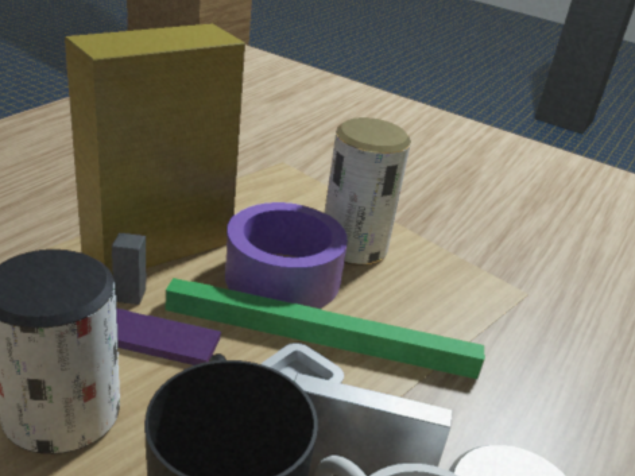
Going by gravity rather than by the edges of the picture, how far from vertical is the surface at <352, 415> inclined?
About 0°.
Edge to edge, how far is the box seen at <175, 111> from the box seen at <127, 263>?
About 0.014 m.
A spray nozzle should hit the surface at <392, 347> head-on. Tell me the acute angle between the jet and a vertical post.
About 89°.
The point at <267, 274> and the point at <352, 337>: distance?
About 0.084 m.
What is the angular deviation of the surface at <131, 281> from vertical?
About 0°.
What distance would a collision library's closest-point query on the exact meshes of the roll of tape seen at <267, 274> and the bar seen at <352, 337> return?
About 0.008 m.
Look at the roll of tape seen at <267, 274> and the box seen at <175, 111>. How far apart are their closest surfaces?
About 0.017 m.
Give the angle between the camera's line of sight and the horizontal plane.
About 32°.
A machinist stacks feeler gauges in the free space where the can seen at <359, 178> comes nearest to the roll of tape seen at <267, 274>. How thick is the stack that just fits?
About 0.006 m.
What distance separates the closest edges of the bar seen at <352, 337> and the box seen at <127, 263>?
About 0.021 m.
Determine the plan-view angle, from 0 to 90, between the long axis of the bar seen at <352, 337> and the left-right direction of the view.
About 11°.
